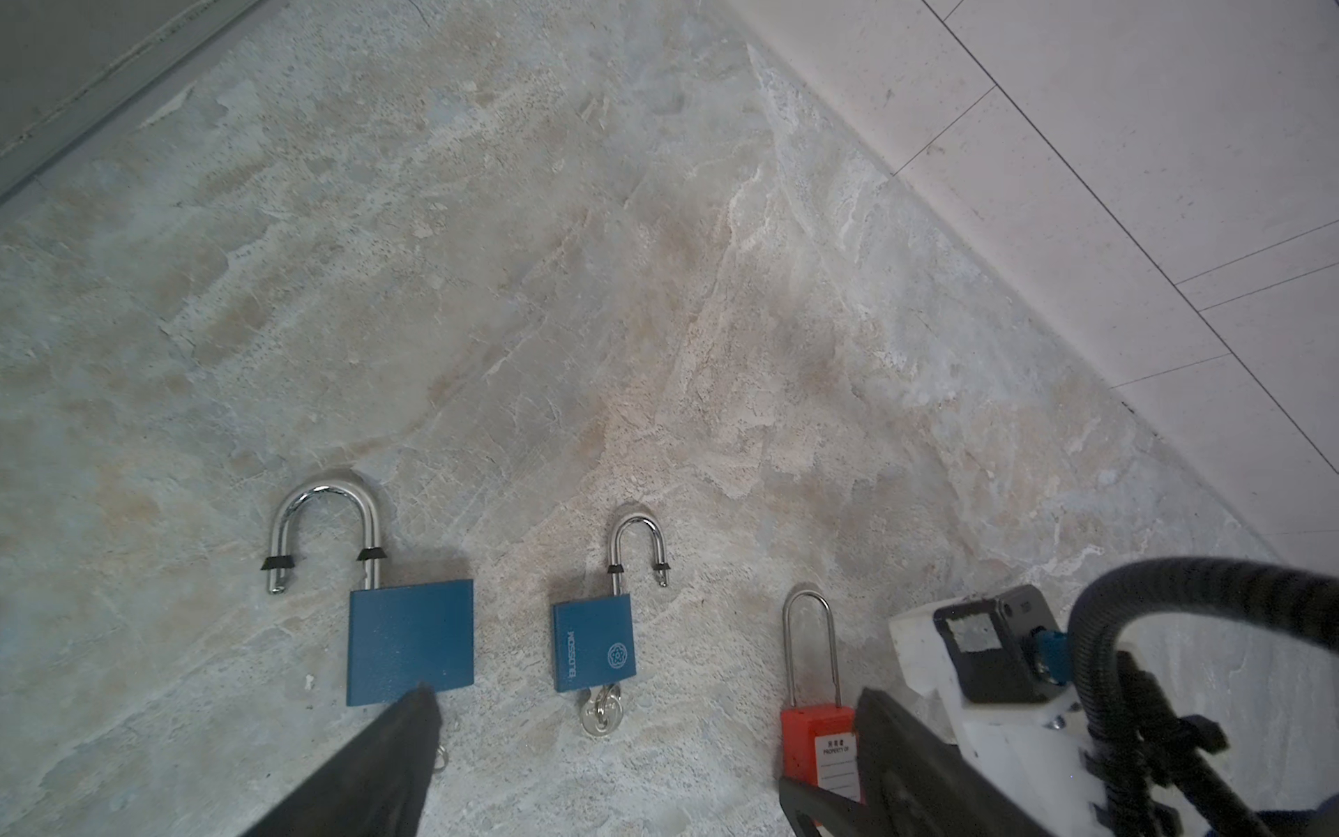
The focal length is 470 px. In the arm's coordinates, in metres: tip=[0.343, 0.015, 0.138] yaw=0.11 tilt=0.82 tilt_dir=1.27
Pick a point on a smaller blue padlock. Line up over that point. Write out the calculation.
Smaller blue padlock: at (593, 623)
Spot straight below the gripper: (524, 642)
Offset right in the picture ≈ 0.027 m
Offset up in the picture ≈ 0.007 m
Picture right, in the arm's axes = (cos(yaw), sin(yaw)) = (cos(0.11), sin(0.11)) = (0.994, 0.110)
Picture up, in the arm's axes = (-sin(yaw), cos(yaw)) = (-0.110, 0.994)
Move = offset right · picture right + offset up · picture up = 0.027 · (0.994, 0.110) + 0.007 · (-0.110, 0.994) = (0.026, 0.010) m
Target = tip + move = (0.343, 0.015) + (0.026, 0.010) = (0.369, 0.025) m
Distance to move = √(0.026² + 0.010²) = 0.028 m
Lined up before the move (within 0.02 m)? 0.028 ≥ 0.02, so no
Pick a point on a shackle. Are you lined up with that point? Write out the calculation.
Shackle: at (797, 594)
Spot straight below the gripper: (524, 642)
Offset right in the picture ≈ 0.154 m
Offset up in the picture ≈ 0.016 m
Picture right, in the arm's axes = (cos(yaw), sin(yaw)) = (cos(0.11), sin(0.11)) = (0.994, 0.110)
Picture up, in the arm's axes = (-sin(yaw), cos(yaw)) = (-0.110, 0.994)
Move = offset right · picture right + offset up · picture up = 0.154 · (0.994, 0.110) + 0.016 · (-0.110, 0.994) = (0.151, 0.033) m
Target = tip + move = (0.343, 0.015) + (0.151, 0.033) = (0.494, 0.048) m
Distance to move = √(0.151² + 0.033²) = 0.155 m
Lined up (within 0.02 m)? 0.155 ≥ 0.02, so no
